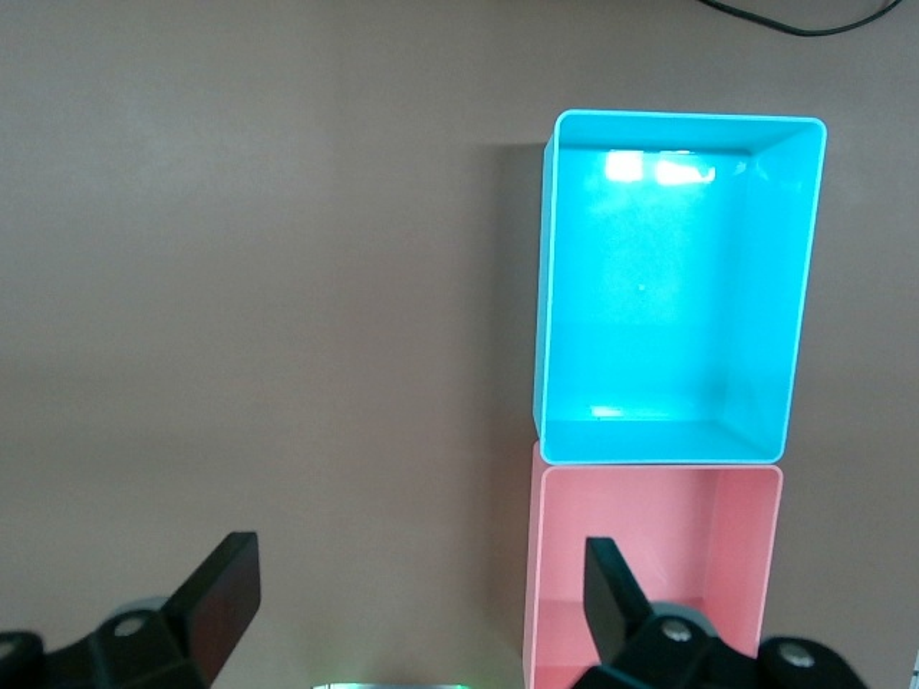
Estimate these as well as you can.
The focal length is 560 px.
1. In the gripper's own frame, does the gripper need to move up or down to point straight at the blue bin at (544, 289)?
up
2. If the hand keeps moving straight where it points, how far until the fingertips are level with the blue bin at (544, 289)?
about 15.3 inches
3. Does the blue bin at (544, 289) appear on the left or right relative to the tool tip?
right
